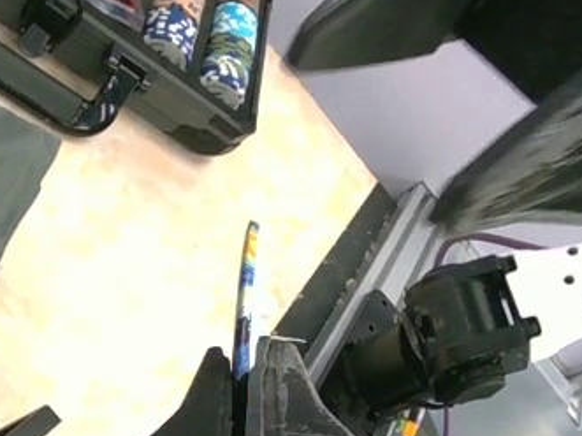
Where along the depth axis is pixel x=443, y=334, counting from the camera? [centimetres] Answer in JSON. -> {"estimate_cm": 50.9}
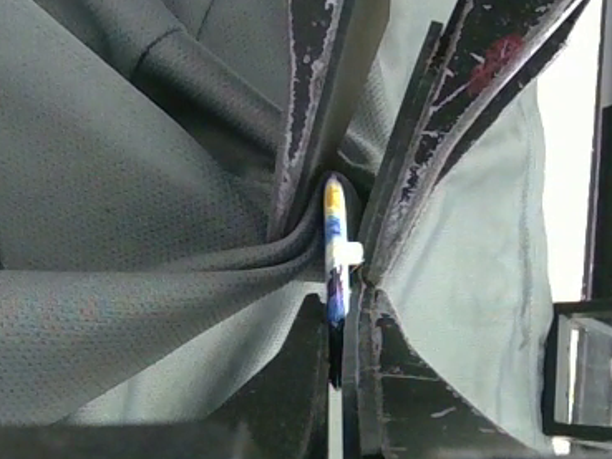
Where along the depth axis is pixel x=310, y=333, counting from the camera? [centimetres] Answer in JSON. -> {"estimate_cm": 11.8}
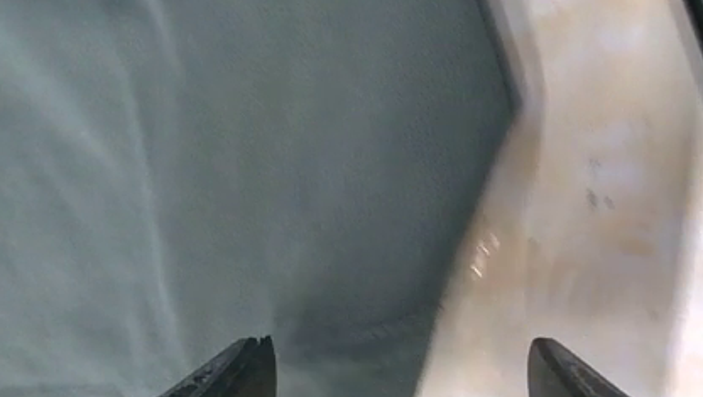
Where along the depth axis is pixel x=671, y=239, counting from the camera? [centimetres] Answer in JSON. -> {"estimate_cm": 14.0}
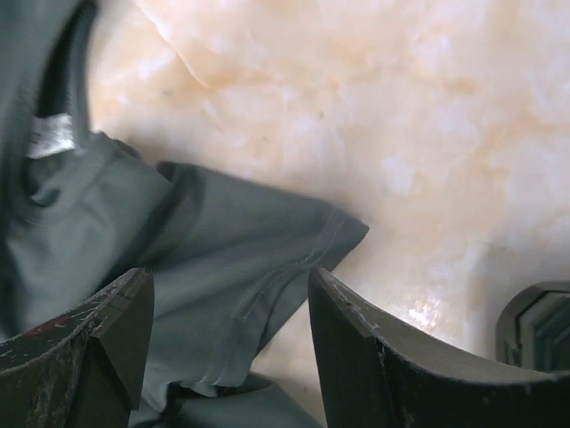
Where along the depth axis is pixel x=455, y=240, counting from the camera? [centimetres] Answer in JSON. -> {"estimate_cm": 21.4}
